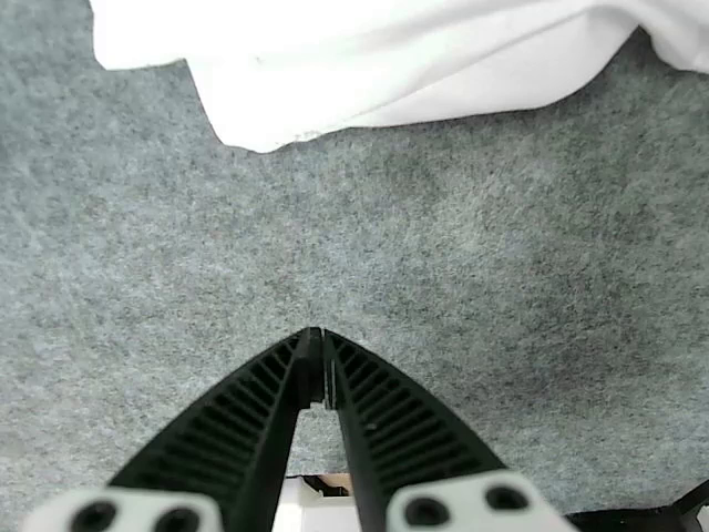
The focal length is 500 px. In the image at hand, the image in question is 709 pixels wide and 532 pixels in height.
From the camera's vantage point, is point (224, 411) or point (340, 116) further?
point (340, 116)

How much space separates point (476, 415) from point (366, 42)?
0.15 meters

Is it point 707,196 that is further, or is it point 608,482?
point 608,482

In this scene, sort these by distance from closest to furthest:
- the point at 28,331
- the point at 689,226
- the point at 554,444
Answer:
the point at 689,226, the point at 28,331, the point at 554,444

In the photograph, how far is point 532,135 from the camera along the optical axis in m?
0.14

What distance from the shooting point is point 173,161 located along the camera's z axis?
0.15 meters

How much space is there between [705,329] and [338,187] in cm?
14.5

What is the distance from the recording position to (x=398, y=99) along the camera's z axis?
0.13 meters

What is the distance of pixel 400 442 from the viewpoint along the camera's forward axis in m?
0.09

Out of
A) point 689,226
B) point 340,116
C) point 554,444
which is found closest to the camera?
point 340,116

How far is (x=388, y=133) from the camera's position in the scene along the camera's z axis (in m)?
0.14

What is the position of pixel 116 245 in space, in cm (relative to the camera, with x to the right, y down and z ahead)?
(-7.3, -0.5, 16.4)

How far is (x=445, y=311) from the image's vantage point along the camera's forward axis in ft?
0.59

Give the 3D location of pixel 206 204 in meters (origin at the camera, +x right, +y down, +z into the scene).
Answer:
(-0.042, -0.017, 0.157)

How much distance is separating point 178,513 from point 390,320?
11.9cm

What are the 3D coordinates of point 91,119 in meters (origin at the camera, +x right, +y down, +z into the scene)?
(-0.070, -0.040, 0.142)

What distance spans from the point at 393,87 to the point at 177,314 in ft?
0.35

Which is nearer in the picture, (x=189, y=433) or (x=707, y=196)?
(x=189, y=433)

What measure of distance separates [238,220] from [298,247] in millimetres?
21

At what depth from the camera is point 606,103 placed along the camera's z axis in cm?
13.9

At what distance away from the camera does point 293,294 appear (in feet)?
0.57

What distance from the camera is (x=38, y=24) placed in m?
0.13
